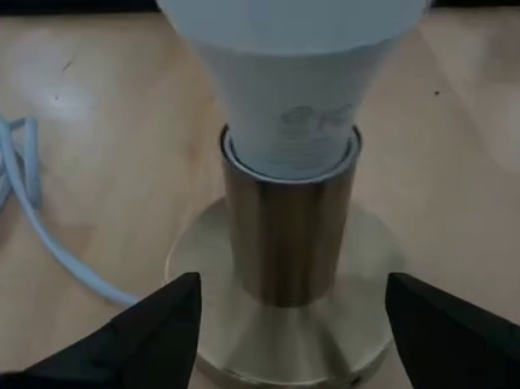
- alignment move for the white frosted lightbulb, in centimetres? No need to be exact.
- 0 centimeters left, 4 centimeters up
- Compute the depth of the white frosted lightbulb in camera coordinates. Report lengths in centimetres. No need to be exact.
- 9 centimeters
